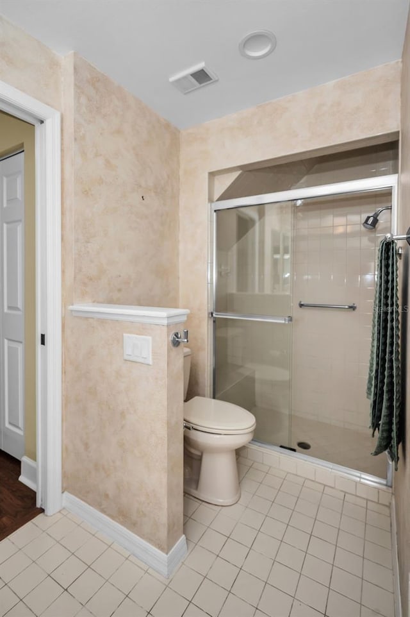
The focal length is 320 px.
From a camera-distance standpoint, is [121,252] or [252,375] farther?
[252,375]

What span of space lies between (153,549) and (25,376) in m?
1.26

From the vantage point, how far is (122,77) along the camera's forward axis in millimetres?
1800

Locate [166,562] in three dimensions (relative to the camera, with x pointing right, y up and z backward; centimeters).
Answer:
(-16, -108, -135)

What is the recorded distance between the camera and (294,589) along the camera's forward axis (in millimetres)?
1287

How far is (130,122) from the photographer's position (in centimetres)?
195

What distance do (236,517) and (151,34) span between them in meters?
2.45

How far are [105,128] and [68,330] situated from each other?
3.74ft

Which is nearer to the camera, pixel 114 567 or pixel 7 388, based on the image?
pixel 114 567

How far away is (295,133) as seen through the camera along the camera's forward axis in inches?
76.4

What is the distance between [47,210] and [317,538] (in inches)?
82.9

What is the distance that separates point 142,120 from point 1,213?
1.10 meters

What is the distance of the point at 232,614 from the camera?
1.18 meters

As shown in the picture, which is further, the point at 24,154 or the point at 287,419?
the point at 287,419

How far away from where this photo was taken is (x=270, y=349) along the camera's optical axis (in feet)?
7.49

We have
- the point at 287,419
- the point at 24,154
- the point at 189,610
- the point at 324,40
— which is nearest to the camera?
the point at 189,610

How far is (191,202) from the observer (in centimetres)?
237

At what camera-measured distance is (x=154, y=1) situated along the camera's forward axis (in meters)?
1.32

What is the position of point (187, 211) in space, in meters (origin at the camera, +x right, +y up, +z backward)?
(-0.13, 0.73, -2.39)

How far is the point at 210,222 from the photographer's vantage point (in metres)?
2.34

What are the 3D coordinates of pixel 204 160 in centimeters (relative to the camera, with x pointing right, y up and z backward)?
(0, 107, -229)

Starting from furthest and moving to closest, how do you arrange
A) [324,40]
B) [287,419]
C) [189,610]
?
[287,419] > [324,40] > [189,610]

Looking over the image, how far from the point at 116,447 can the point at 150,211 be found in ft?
4.77
